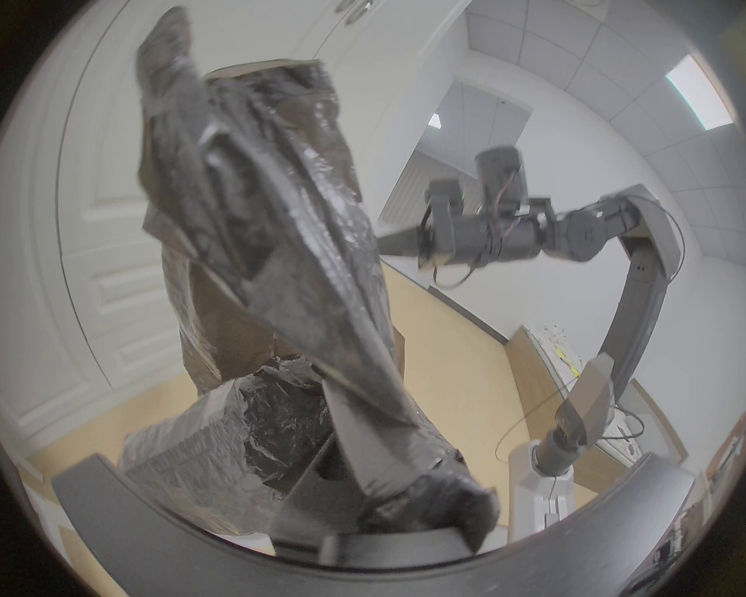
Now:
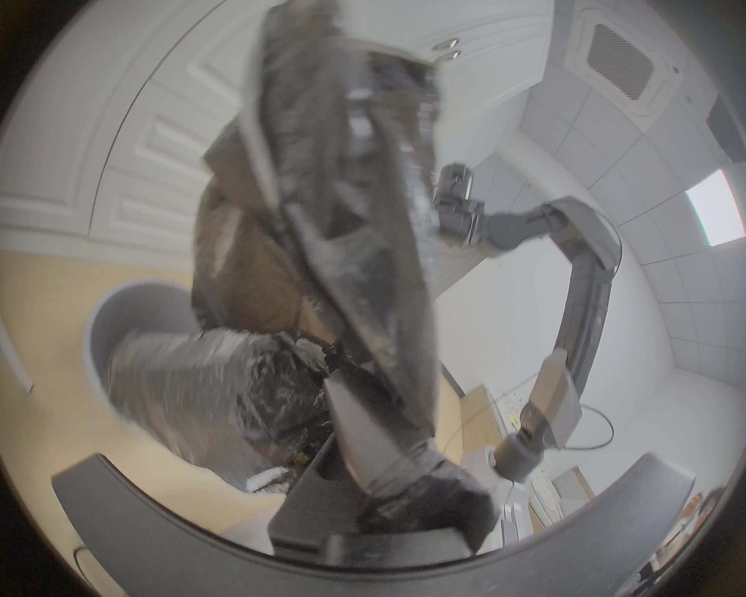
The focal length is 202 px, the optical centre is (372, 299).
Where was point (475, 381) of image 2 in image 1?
[514, 324]
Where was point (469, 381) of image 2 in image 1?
[509, 326]
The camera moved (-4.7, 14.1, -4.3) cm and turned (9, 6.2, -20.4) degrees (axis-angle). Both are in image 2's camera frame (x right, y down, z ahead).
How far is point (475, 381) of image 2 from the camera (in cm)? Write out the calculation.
Match in image 1: (514, 324)
Lens distortion: too large to triangulate
Depth by eye ≈ 200.9 cm
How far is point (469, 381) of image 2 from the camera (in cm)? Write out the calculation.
Match in image 1: (509, 326)
Lens distortion: too large to triangulate
Depth by eye ≈ 203.5 cm
